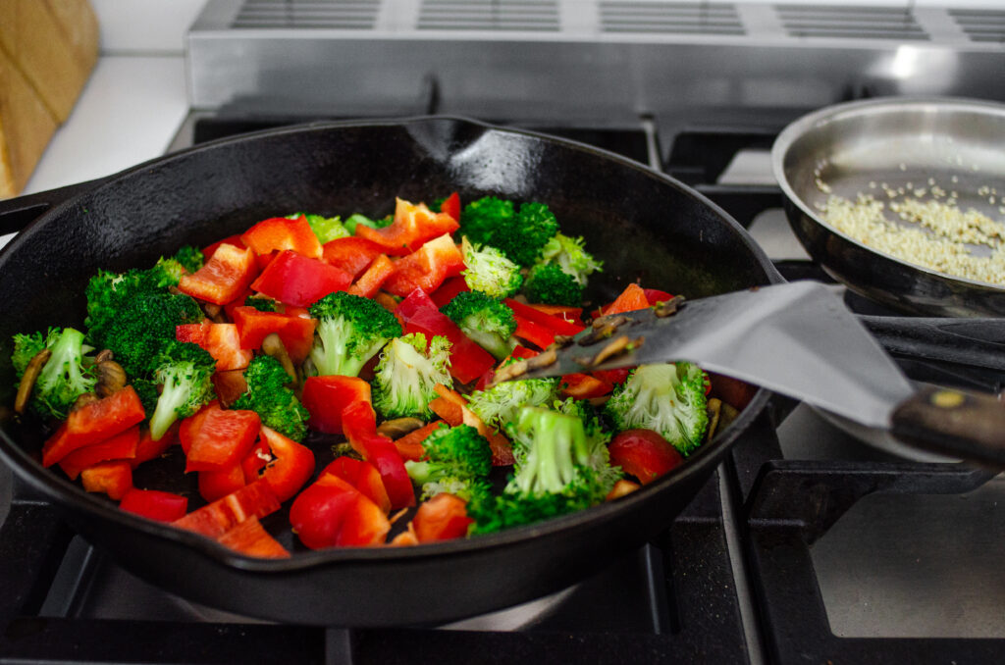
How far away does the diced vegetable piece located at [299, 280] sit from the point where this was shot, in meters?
0.445
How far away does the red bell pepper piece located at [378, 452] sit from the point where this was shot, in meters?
0.402
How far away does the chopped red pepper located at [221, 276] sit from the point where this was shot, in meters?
0.453
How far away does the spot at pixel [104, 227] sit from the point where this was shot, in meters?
0.448
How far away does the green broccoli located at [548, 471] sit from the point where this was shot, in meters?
0.371
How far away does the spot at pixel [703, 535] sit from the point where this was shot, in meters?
0.403
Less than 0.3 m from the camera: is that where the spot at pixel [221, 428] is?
No.
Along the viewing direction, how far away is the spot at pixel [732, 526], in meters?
0.419
